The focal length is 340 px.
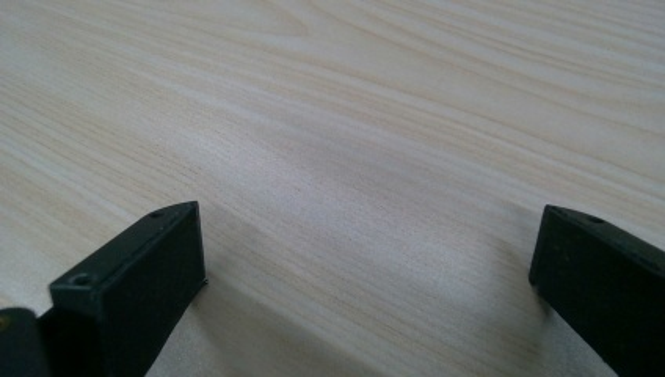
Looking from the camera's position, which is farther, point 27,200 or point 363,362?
point 27,200

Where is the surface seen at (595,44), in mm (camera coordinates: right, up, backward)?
(106, 58, -135)

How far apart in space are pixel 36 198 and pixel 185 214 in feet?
0.231

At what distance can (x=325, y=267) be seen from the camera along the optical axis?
0.098 metres

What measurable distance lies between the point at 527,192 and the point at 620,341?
2.11 inches

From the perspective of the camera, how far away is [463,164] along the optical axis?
112 mm

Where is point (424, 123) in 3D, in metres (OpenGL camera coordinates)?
(0.033, 0.023, -0.120)

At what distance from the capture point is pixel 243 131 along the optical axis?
11.9 cm

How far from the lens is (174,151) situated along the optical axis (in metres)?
0.116

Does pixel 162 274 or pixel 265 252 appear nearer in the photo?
pixel 162 274

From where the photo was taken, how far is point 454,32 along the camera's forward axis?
14.0cm

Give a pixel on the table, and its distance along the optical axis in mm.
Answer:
[353,102], 124 mm

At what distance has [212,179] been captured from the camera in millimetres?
111

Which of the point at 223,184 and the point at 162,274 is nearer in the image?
the point at 162,274

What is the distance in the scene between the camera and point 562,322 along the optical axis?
82mm

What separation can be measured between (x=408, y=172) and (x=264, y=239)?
0.166 ft

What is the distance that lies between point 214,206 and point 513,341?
9.3cm

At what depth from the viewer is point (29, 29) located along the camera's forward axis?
0.142 meters
